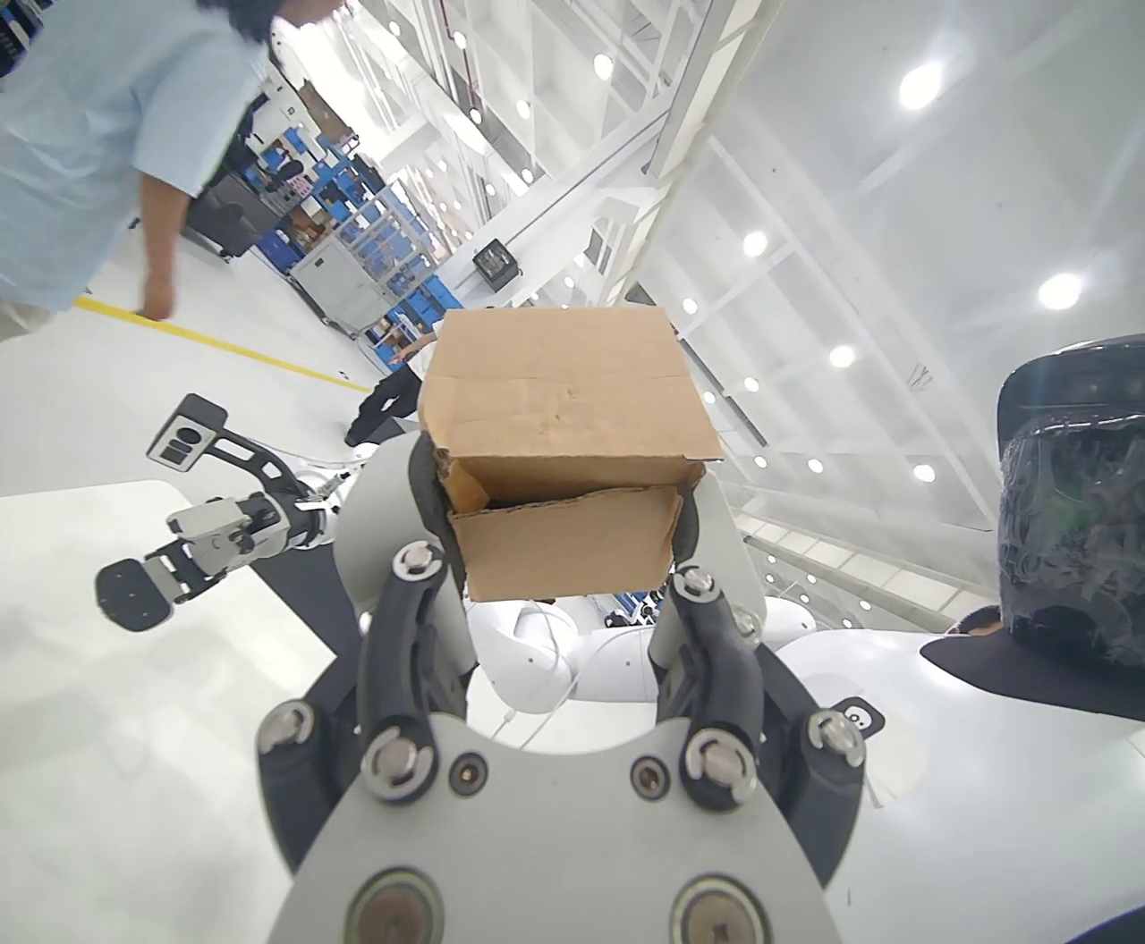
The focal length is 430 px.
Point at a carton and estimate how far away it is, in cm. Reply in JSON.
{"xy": [570, 427], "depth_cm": 11.2}
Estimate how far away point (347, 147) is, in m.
5.724
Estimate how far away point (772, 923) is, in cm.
4.6
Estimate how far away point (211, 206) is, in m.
3.334
